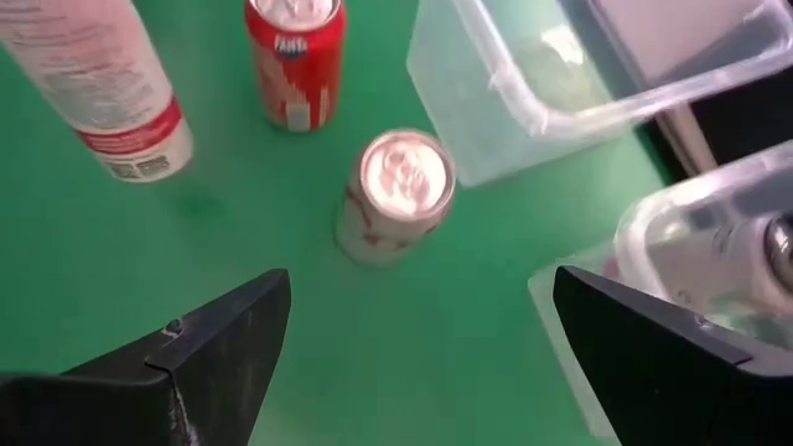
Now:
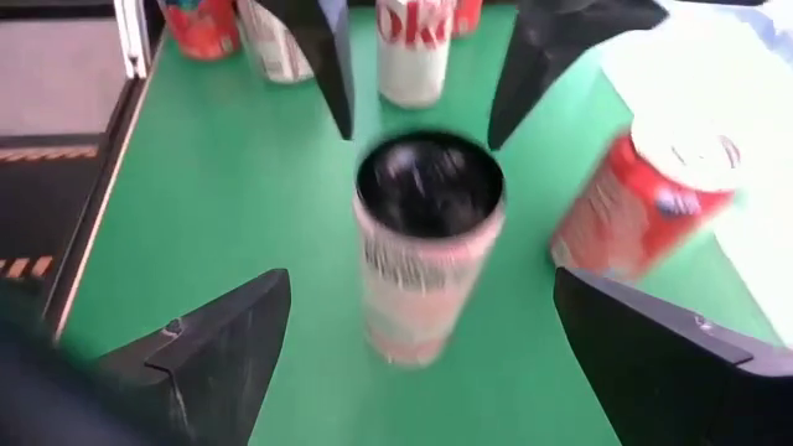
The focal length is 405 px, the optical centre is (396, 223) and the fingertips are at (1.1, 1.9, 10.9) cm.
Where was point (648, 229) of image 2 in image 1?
[286, 72]
